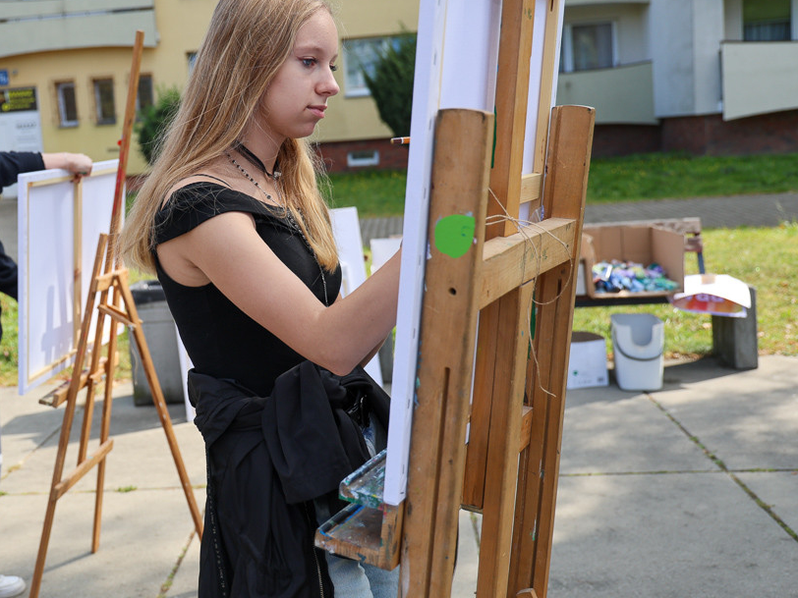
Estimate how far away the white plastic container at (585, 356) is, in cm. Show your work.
Endpoints: (587, 331), (587, 387)
Actual size ≈ 34.0 cm
Size in the image = 387 - 331 = 56 px
Focal length ≈ 860 px
Distance from the camera = focal length * actual size / size in the image = 860 * 34.0 / 56 = 522.1 cm
